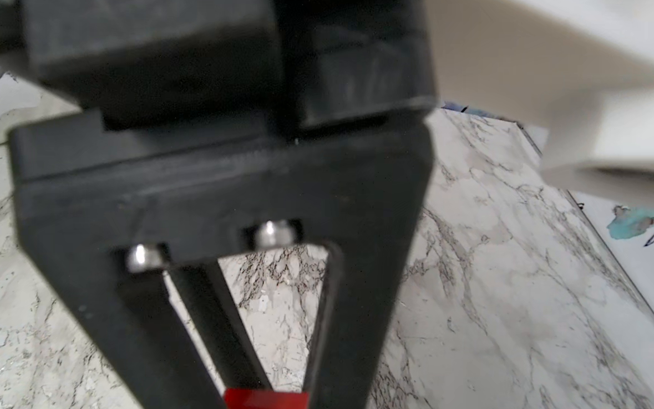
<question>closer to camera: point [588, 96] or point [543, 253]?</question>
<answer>Point [588, 96] is the nearer one.</answer>
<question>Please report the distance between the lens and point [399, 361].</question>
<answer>The depth is 297 mm.</answer>
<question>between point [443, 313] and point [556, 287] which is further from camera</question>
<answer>Point [556, 287].</answer>
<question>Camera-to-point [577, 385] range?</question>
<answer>About 335 mm.</answer>
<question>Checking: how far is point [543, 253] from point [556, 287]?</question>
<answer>About 41 mm.</answer>
